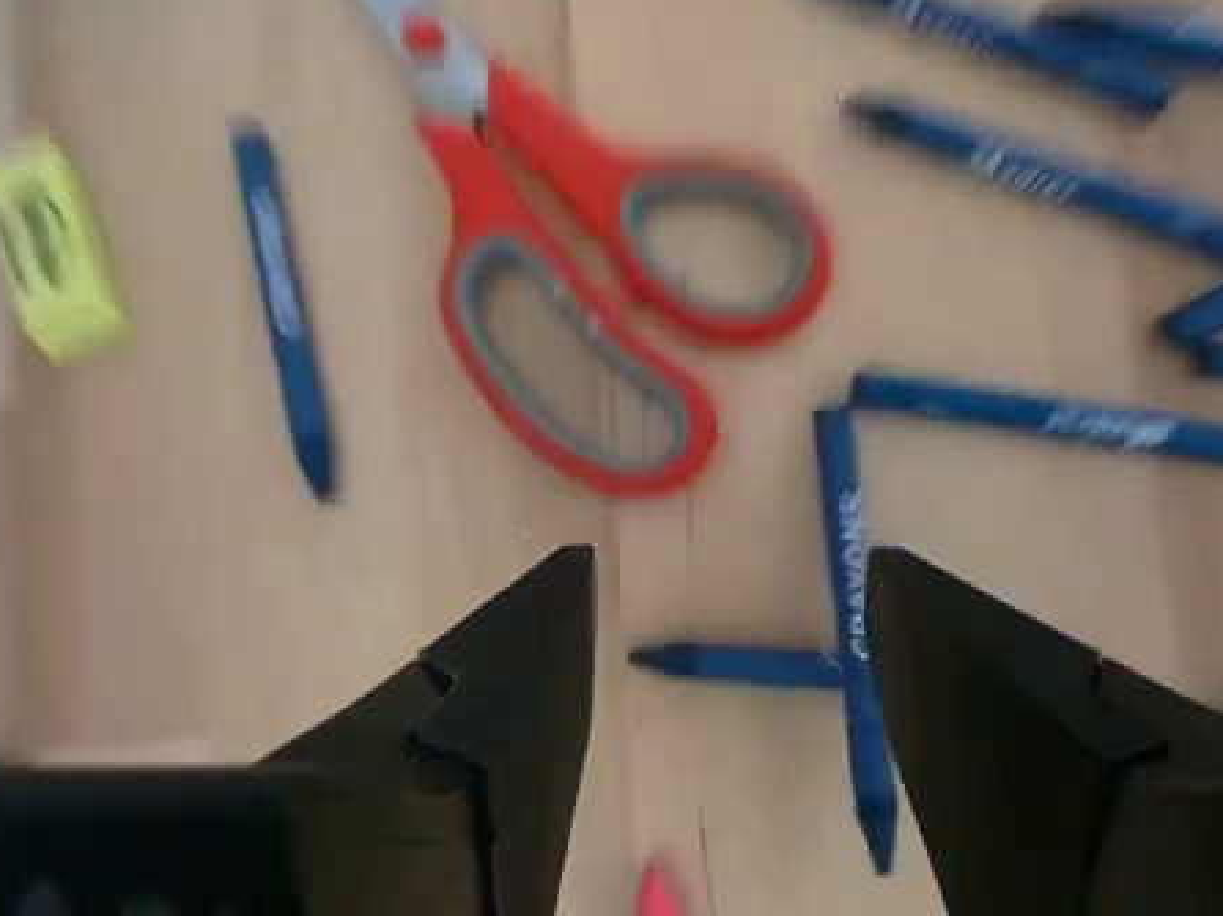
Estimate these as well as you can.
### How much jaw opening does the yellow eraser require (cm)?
2.4 centimeters

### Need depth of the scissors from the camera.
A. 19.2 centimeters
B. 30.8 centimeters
A.

